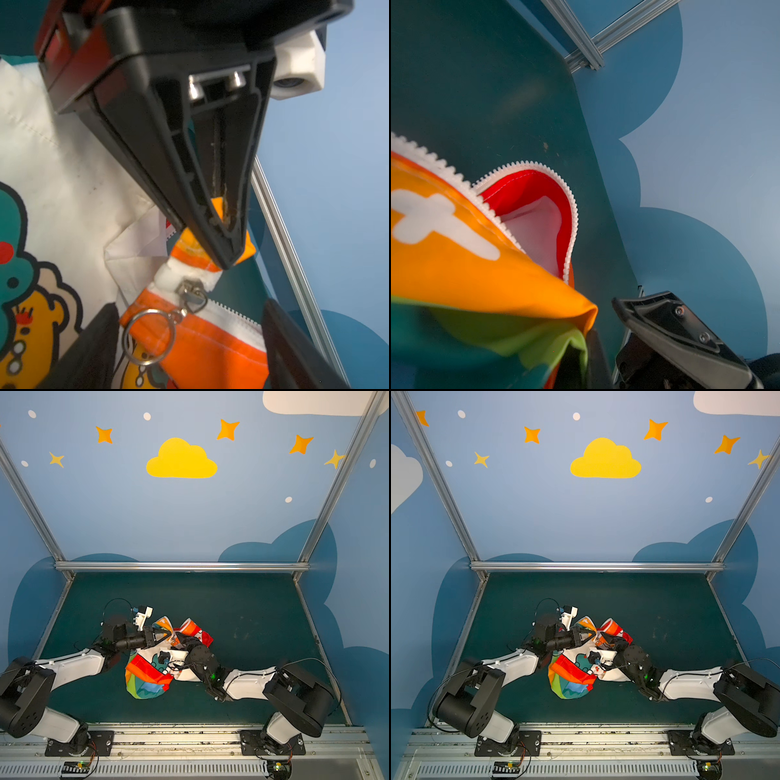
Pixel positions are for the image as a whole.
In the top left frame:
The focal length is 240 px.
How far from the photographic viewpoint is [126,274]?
0.151 m

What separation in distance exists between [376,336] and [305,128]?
1.289 feet

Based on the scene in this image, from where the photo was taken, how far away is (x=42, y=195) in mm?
128

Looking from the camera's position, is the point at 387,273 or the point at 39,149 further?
the point at 387,273

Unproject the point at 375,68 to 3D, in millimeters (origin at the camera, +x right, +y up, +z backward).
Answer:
(343, 225, -447)

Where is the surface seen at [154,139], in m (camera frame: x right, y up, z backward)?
(-0.012, 0.015, -0.068)

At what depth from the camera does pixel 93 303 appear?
0.455 feet

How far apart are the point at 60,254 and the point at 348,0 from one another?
159mm

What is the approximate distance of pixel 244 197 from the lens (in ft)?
0.344

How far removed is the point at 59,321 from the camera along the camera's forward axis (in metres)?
0.119

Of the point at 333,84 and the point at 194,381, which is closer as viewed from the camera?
the point at 194,381

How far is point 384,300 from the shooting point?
45.4cm

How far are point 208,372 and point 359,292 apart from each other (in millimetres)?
486

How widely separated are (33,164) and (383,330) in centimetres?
59.6

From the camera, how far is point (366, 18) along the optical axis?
451 millimetres

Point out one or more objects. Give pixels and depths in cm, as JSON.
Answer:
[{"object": "silver slider", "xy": [189, 290], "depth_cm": 11.0}]

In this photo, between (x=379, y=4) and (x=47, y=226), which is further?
(x=379, y=4)

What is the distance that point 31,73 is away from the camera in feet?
0.392
